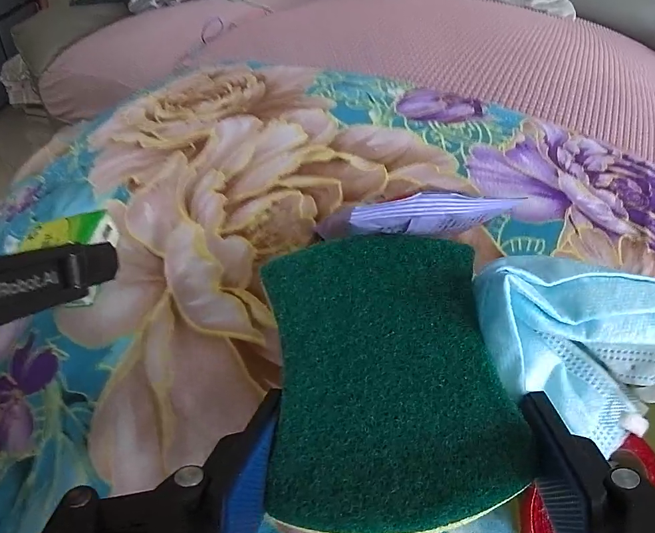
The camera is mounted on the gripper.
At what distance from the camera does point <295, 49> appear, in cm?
Roughly 45.3 centimeters.
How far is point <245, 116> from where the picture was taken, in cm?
That's 31.7 centimeters.
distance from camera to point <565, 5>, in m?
Point <565, 5> sits about 0.510 meters away.
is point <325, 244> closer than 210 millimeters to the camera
Yes
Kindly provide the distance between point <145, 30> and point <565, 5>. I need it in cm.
Estimated: 85.7 centimeters.
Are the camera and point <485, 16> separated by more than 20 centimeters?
Yes
